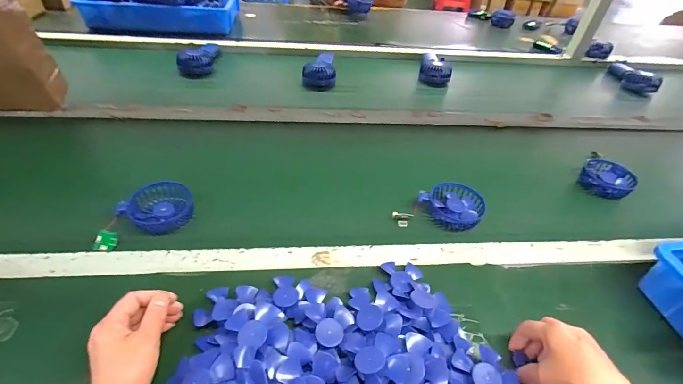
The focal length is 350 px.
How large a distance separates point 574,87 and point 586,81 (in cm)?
3.7

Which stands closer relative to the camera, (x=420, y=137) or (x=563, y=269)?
(x=563, y=269)

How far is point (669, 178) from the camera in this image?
147.4 centimetres

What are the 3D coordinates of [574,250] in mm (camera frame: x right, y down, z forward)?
(357, 90, 540)

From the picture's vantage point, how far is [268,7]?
1.27 meters

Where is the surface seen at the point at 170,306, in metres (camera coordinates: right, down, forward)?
(-0.190, 0.128, 0.393)

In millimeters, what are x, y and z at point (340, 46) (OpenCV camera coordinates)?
(-2, -431, 1046)

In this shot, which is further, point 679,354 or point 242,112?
point 242,112

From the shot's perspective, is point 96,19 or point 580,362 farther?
point 96,19

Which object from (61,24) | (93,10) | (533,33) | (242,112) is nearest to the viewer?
(242,112)

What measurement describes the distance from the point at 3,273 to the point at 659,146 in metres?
2.08

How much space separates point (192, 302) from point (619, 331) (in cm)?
54.1

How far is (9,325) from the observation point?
1.316 feet

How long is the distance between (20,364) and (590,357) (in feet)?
1.90

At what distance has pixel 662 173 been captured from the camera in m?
1.49

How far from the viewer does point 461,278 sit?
1.602 feet

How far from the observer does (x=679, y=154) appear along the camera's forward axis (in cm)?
143.1

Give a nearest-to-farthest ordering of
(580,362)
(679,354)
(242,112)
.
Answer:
1. (580,362)
2. (679,354)
3. (242,112)

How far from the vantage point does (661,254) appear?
46.2cm

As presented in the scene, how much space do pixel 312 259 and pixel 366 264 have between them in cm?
7.7

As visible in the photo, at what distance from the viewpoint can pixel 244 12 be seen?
4.058 feet

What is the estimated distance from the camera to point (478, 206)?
1.928 feet

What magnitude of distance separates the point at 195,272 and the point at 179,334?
0.09 m
